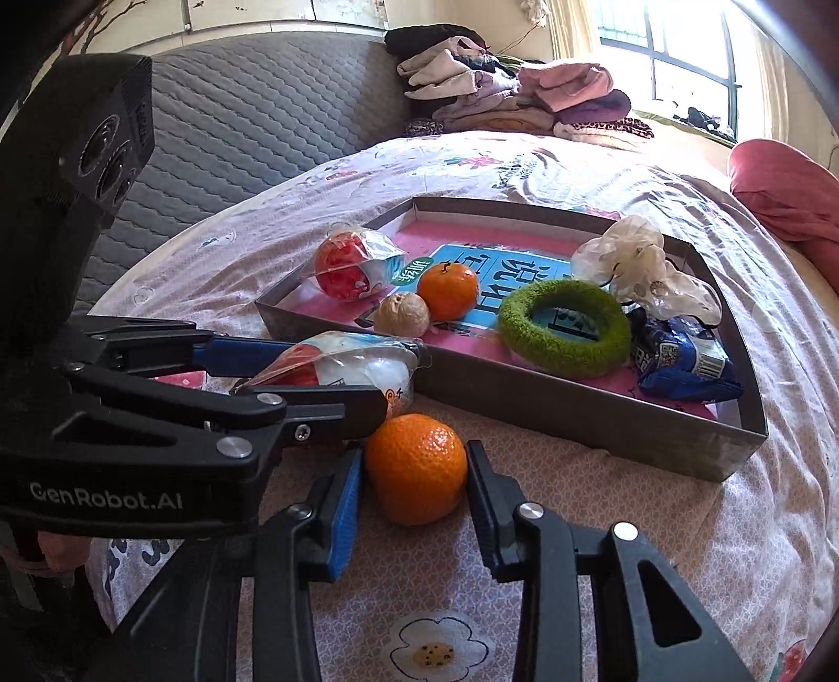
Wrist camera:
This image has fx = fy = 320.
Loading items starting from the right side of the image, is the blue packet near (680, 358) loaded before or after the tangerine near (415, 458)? before
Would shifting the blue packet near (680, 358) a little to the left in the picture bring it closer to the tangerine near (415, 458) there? yes
